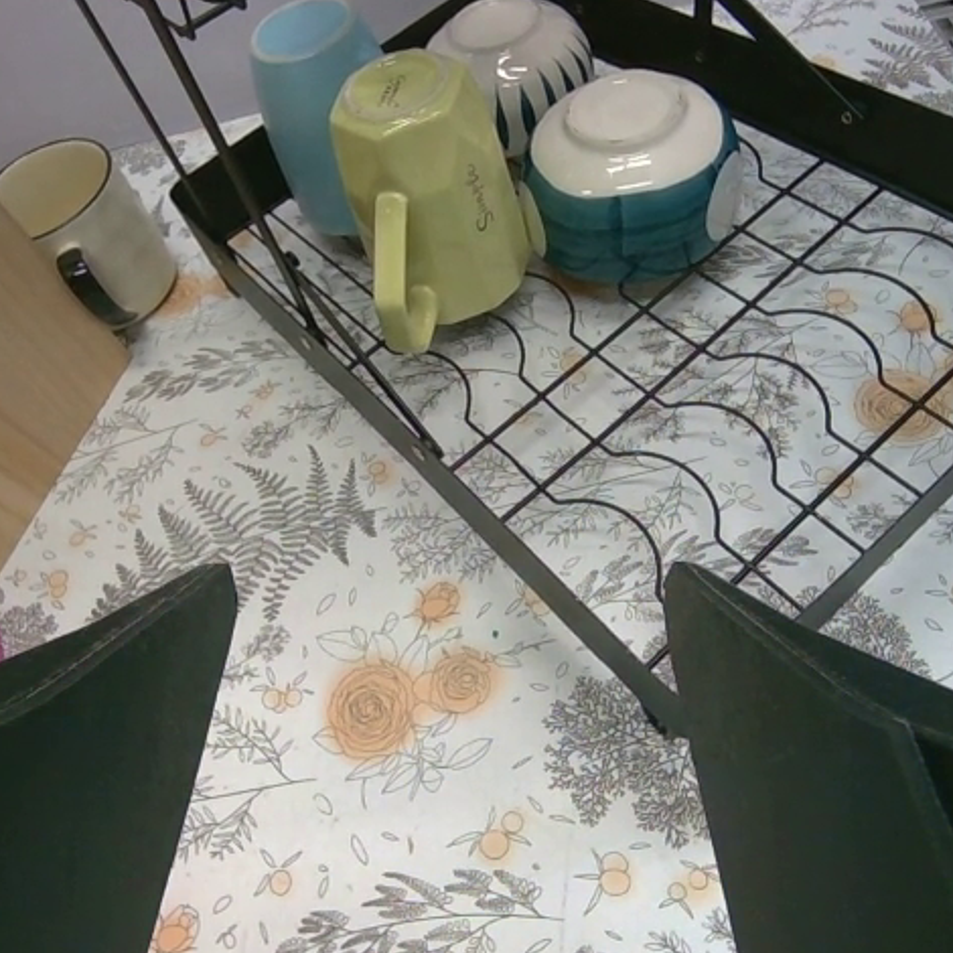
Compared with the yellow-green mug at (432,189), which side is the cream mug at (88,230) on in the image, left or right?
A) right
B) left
B) left

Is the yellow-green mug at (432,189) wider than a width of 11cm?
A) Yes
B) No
B) No

